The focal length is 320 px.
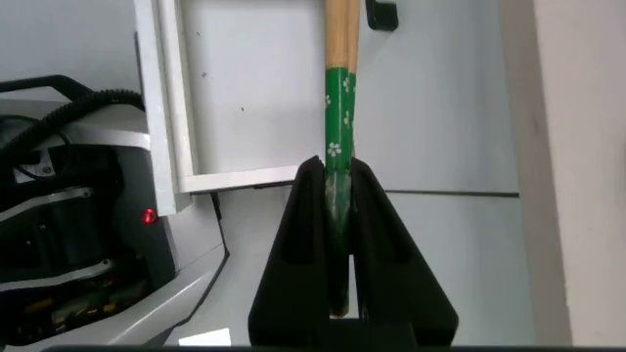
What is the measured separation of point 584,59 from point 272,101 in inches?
16.80

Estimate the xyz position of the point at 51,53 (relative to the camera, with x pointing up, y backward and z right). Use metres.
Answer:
(0.289, -0.750, -0.620)

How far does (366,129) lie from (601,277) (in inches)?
9.05

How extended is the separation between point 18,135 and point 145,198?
220 mm

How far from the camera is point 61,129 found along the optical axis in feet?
1.824

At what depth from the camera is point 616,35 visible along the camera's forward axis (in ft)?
0.526

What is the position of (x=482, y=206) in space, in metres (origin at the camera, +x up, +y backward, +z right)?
(-0.020, -0.198, 0.107)

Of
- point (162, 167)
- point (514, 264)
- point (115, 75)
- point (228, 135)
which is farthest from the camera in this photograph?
point (115, 75)

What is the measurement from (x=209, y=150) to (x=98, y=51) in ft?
1.727

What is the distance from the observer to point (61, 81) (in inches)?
22.99

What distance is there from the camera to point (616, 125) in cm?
15.6

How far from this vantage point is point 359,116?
1.155ft

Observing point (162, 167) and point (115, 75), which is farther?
point (115, 75)

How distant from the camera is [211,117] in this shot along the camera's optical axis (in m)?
0.500

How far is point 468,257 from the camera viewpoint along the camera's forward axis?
215 mm

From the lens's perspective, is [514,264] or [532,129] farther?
[514,264]

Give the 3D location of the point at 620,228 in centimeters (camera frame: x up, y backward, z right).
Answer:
(-2.6, -15.2, 14.9)

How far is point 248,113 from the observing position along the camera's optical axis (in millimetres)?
515

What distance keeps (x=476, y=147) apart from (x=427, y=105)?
5.8cm

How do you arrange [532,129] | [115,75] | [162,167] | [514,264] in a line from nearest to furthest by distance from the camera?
[532,129], [514,264], [162,167], [115,75]

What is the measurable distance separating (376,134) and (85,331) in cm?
64.5

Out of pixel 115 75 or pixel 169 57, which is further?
pixel 115 75

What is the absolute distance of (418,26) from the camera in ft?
0.794
